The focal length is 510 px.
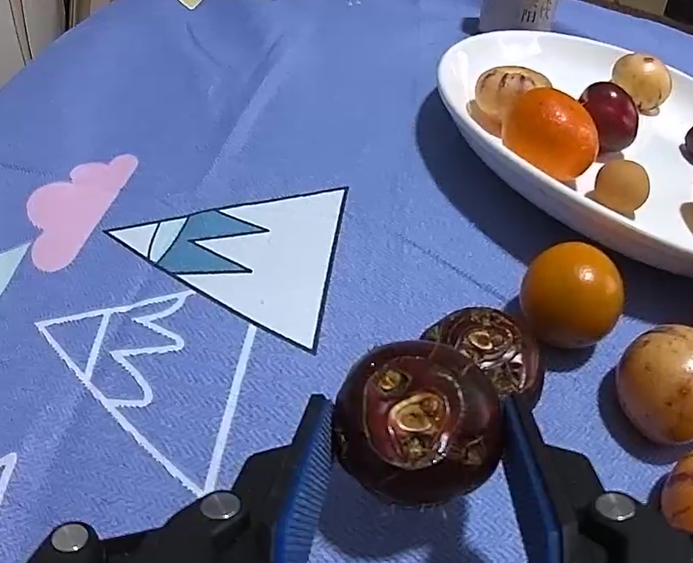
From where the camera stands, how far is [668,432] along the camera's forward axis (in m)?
0.136

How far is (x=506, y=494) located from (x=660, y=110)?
0.319 meters

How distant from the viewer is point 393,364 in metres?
0.117

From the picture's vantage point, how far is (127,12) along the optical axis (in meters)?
0.420

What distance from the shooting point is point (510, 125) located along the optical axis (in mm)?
218

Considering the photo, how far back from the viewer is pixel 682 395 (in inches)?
5.19

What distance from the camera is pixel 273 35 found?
0.373 metres

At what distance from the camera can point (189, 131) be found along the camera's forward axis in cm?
27.3

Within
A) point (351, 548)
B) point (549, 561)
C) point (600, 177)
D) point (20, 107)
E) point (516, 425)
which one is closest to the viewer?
point (549, 561)

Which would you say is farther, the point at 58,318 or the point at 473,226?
the point at 473,226

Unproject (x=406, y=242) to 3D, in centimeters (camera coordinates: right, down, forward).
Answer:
(2.5, -1.6, 21.5)

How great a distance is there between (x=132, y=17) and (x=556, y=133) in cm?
40.2

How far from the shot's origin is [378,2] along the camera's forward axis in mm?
449

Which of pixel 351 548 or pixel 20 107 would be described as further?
pixel 20 107

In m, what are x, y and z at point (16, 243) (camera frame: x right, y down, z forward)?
(-0.158, -0.018, 0.207)

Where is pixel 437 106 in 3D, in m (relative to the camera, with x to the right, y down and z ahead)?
(0.054, -0.108, 0.299)

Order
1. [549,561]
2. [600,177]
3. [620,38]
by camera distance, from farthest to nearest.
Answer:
1. [620,38]
2. [600,177]
3. [549,561]

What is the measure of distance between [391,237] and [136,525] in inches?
5.90

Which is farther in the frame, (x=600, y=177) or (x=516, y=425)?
(x=600, y=177)

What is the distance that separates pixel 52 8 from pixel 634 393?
164.6 cm

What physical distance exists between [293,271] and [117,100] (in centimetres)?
19.8

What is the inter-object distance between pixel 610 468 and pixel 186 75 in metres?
0.335

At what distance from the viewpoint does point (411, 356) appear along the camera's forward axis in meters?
0.118
